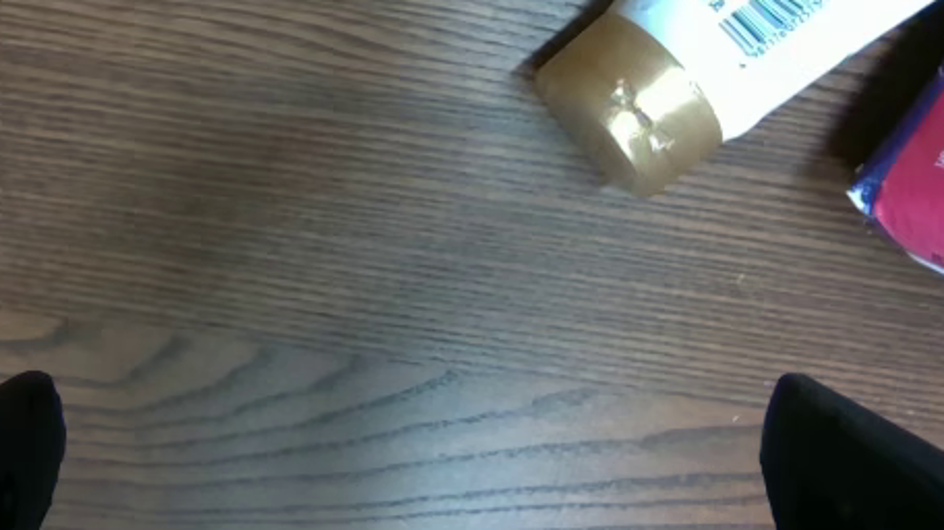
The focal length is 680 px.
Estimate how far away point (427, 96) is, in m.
0.217
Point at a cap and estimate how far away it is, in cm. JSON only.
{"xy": [622, 96], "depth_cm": 16.9}
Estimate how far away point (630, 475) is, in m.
0.236
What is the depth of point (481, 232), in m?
0.223
